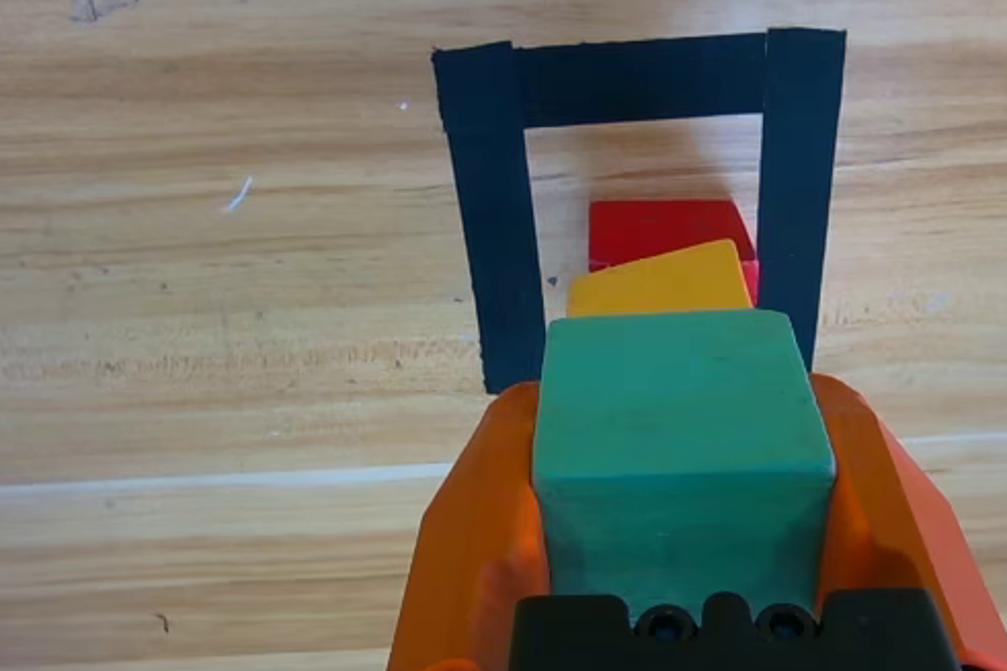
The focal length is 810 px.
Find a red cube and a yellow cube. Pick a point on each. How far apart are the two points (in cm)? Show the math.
Red cube: pixel (665, 232), depth ≈ 20.7 cm
Yellow cube: pixel (665, 286), depth ≈ 17.2 cm
Offset in the image plane ≈ 1.7 cm
Depth offset = 20.7 - 17.2 = 3.5 cm
Total distance = √(offset in the image plane² + depth offset²) = √(1.7² + 3.5²) = 3.9 cm
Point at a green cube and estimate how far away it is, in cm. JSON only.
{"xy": [679, 450], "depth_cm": 11.0}
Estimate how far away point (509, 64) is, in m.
0.20
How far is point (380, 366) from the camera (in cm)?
24.7
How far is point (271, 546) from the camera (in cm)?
28.5
